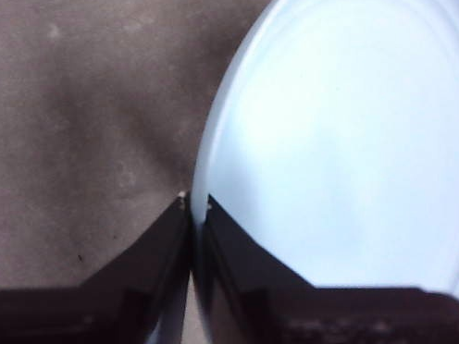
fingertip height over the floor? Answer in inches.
8.5 inches
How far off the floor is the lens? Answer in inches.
13.4 inches
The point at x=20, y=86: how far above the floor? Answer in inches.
0.0 inches
